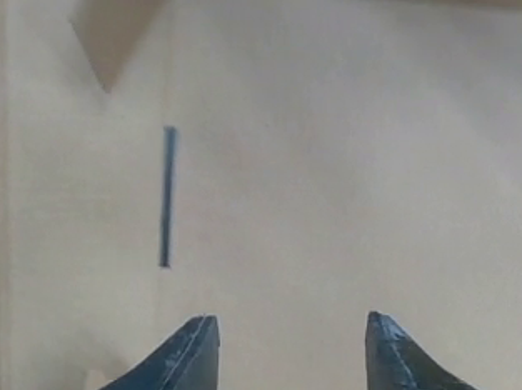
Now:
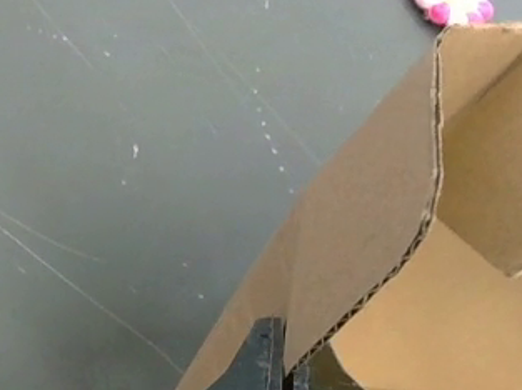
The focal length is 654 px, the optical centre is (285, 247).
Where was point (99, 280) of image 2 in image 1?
hidden
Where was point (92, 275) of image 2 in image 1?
hidden
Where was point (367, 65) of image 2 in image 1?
out of view
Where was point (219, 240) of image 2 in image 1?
hidden
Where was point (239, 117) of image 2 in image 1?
out of view
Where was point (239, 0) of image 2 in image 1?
out of view
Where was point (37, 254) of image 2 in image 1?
out of view
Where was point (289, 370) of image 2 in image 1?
on the gripper
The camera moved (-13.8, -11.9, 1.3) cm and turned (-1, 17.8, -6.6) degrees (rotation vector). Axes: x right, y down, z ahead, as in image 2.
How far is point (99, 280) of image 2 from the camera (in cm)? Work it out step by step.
Match in image 1: hidden, so can't triangulate
Depth ≈ 27.9 cm
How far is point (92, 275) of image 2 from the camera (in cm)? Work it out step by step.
Match in image 1: hidden, so can't triangulate
Depth ≈ 27.8 cm
